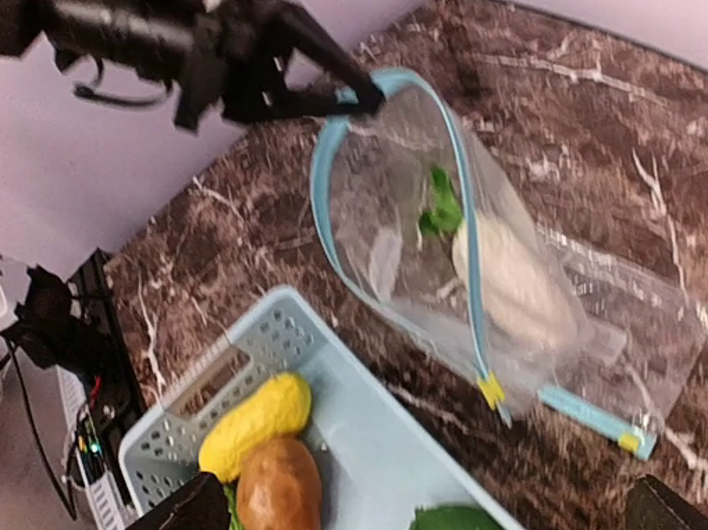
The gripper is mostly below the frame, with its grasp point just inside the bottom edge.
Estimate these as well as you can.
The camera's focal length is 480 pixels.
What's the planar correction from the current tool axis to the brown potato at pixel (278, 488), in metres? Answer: It's 0.102 metres to the left and 0.179 metres down in the gripper's frame.
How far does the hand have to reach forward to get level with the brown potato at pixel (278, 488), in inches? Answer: The brown potato at pixel (278, 488): 5.4 inches.
